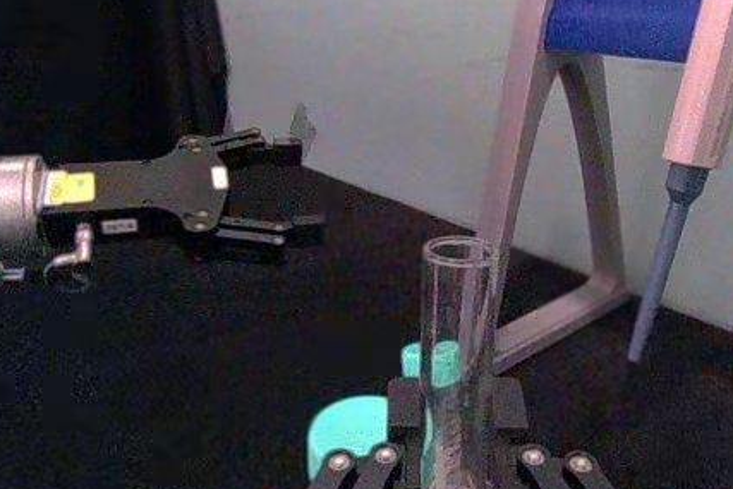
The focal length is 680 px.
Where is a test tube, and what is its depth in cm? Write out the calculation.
Pixel: (455, 482)
Endpoints: (422, 384), (492, 387)
Apparent size = sqrt((492 - 422)^2 + (387 - 384)^2) = 70 px
Real size ≈ 1.5 cm
Depth = focal length * real size / apparent size = 680 * 1.5 / 70 = 14.6 cm
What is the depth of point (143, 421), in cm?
39.5
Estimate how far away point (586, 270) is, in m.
0.58
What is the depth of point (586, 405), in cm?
40.6
